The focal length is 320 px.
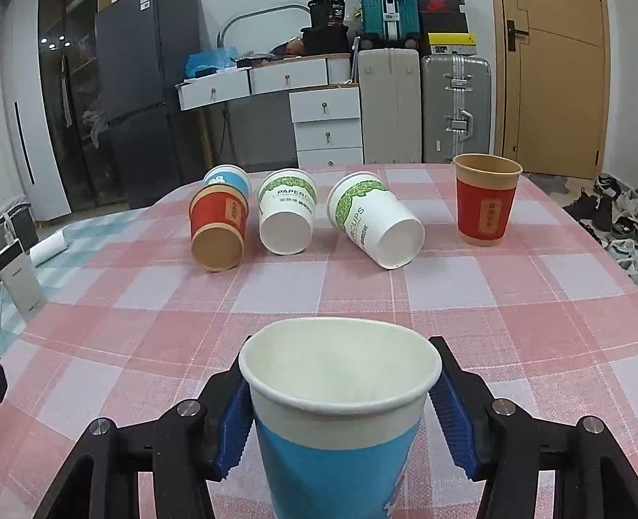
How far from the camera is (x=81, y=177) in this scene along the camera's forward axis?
6.584 feet

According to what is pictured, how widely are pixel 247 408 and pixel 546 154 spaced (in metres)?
2.543

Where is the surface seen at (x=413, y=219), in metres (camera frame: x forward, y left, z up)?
(0.271, -0.082, 0.035)

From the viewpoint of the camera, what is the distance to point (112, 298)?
310 millimetres

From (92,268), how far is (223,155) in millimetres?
1970

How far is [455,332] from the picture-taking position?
0.218 metres

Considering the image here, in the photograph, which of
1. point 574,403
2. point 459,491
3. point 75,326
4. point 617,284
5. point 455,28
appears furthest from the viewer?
point 455,28

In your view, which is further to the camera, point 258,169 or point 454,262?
point 258,169

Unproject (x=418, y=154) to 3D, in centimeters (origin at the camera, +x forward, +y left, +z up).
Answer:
(155.8, -50.7, 54.6)

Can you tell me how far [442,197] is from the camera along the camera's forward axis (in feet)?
1.417

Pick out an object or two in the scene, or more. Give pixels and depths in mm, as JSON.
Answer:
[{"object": "pink checked table", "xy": [435, 292], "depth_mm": 260}]

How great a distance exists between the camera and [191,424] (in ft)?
0.237

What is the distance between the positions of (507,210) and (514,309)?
11.8cm

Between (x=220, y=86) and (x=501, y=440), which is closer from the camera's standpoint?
(x=501, y=440)

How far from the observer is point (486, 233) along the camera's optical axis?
30.4 cm

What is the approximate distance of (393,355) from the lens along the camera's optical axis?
10.4cm

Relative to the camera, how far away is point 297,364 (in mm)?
100

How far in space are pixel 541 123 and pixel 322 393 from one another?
2472mm
